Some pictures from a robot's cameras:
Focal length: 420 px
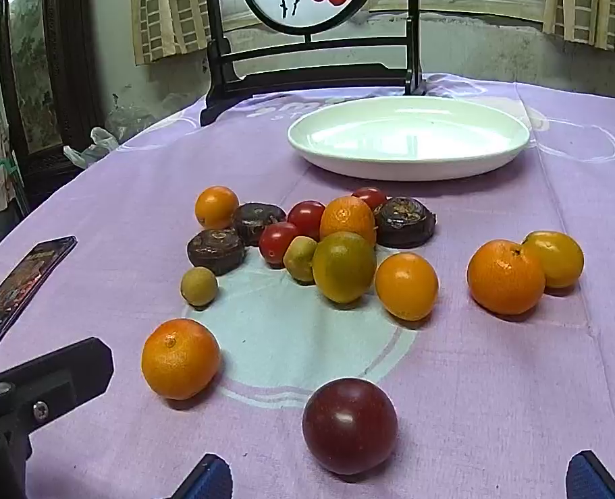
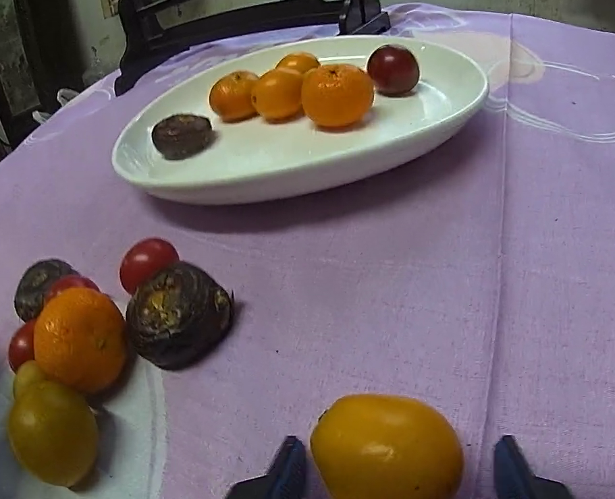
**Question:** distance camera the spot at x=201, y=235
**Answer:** 21.9 centimetres

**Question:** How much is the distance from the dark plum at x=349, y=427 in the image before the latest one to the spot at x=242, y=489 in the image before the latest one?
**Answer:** 6.1 centimetres

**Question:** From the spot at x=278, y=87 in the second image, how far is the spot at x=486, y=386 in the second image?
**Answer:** 22.9 centimetres

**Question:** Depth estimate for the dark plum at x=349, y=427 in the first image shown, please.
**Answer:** 14.3 centimetres

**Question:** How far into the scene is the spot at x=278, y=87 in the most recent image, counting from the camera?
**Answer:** 26.9 centimetres

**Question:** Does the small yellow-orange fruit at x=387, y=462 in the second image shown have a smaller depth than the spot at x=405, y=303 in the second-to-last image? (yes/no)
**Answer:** Yes

